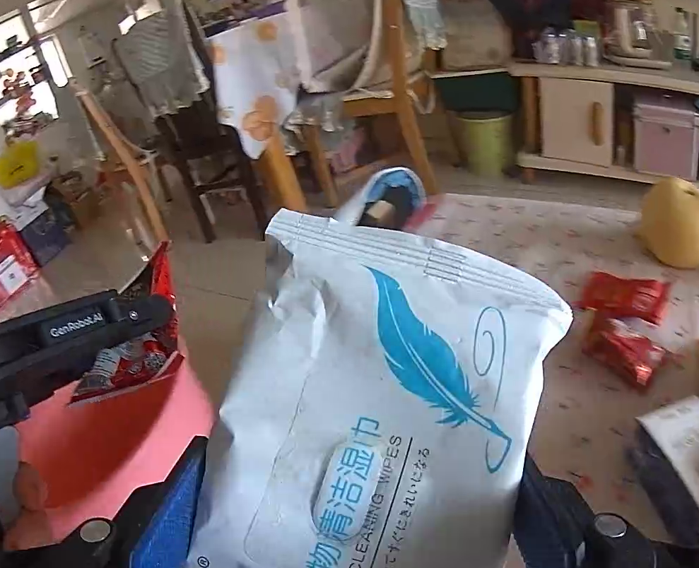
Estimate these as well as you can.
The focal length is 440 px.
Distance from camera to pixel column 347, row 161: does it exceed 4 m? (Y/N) N
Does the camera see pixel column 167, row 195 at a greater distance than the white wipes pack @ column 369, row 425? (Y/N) Y
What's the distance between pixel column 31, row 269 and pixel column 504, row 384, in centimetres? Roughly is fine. 320 cm
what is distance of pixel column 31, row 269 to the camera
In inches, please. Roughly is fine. 95 in
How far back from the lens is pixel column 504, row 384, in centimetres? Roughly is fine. 10 cm
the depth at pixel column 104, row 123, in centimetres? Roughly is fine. 149 cm
